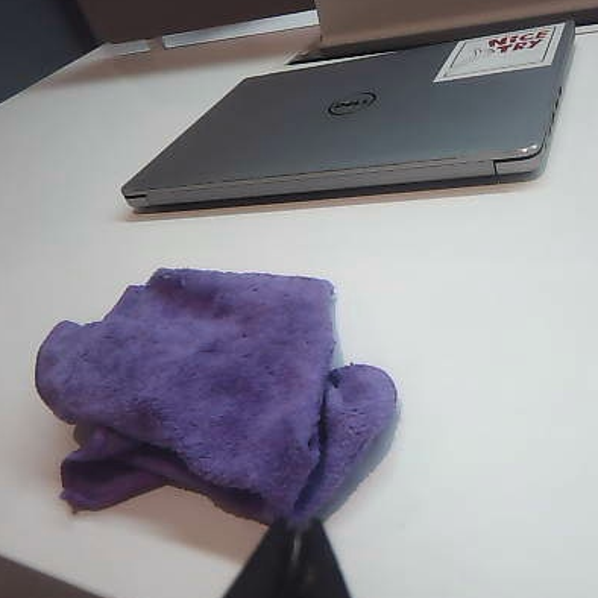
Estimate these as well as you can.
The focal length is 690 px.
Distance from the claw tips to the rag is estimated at 19.5 centimeters.
